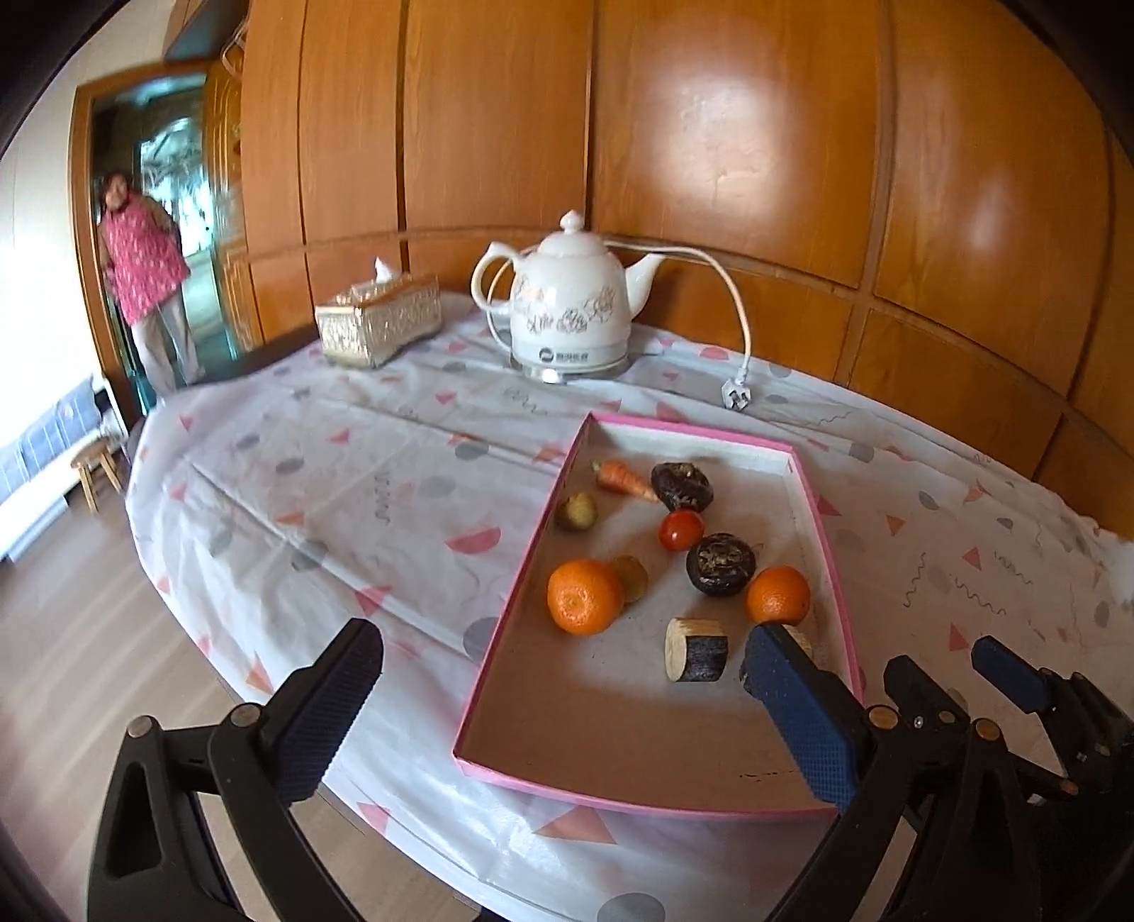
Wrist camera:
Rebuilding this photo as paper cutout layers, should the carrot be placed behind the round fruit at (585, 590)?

Yes.

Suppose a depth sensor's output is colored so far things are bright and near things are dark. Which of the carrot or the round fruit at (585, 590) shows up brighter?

The carrot.

